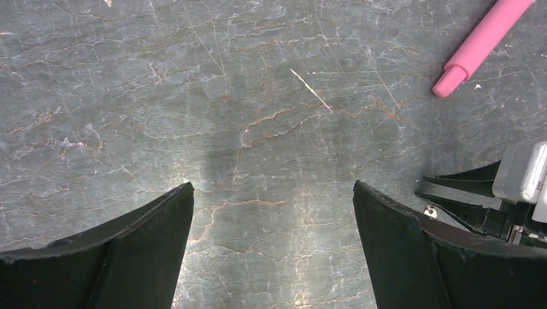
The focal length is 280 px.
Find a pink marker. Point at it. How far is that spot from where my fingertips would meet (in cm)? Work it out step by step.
Where the fingertips would meet: at (274, 190), depth ≈ 14.9 cm
Pink marker: at (500, 19), depth ≈ 33.7 cm
Forward = object depth - fingertip depth = 33.7 - 14.9 = 18.8 cm
Right of the fingertips ≈ 27.2 cm
Down from the fingertips ≈ -18.4 cm
Total distance = √(forward² + right² + down²) = √(18.8² + 27.2² + (-18.4)²) = 37.8 cm
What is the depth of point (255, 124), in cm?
30.9
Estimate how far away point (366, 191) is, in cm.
13.0
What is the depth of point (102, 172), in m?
0.279
